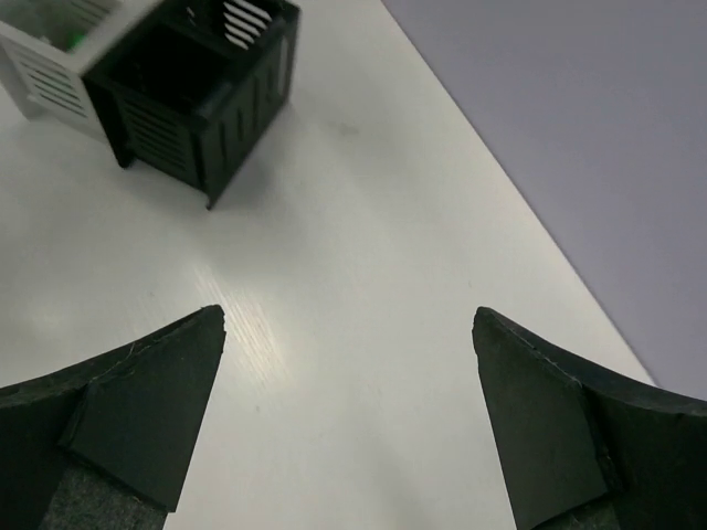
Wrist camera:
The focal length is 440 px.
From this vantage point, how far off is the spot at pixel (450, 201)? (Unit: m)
0.54m
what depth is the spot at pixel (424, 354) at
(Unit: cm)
46cm
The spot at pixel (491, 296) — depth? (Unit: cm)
51cm
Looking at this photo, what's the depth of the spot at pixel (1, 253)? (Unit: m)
0.40m
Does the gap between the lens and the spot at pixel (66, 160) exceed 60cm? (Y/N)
N
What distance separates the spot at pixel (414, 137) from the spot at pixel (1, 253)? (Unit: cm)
47cm
